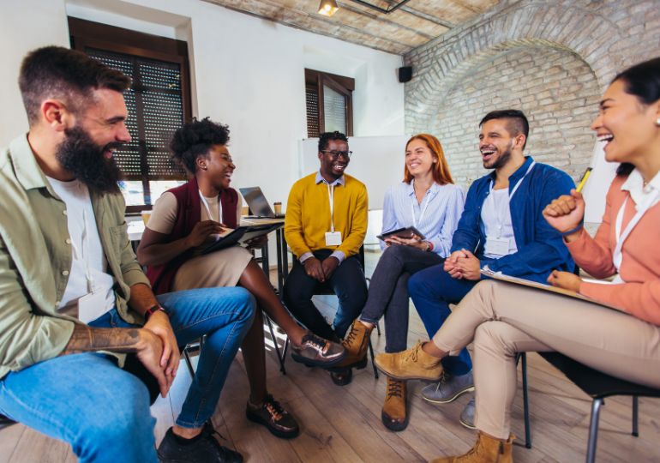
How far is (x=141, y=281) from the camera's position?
1.23 metres

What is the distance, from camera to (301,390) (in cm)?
173

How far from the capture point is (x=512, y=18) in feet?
14.0

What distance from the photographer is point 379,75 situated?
18.7ft

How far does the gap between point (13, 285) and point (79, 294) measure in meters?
0.21

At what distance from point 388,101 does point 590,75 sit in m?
2.82

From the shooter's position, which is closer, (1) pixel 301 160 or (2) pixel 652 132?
(2) pixel 652 132

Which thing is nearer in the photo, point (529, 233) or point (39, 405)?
point (39, 405)

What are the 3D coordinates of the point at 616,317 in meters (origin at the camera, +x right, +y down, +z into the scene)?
(0.78, 0.23, 0.91)

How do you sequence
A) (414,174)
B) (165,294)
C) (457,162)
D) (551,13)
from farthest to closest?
(457,162)
(551,13)
(414,174)
(165,294)

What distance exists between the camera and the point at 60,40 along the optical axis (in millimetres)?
3484

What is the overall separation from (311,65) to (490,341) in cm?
539

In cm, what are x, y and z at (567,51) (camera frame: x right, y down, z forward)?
(294, -224, 416)

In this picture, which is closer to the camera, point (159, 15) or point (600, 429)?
point (600, 429)

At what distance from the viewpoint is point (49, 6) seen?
135 inches

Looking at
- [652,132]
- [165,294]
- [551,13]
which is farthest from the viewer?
[551,13]

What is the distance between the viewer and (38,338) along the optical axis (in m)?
0.77

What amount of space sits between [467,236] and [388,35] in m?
4.60

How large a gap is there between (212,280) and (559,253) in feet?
5.06

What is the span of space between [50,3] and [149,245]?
365 centimetres

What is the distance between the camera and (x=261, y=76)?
461cm

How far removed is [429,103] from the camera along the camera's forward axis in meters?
5.68

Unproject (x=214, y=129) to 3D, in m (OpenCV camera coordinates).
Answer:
(-0.67, -0.59, 1.95)
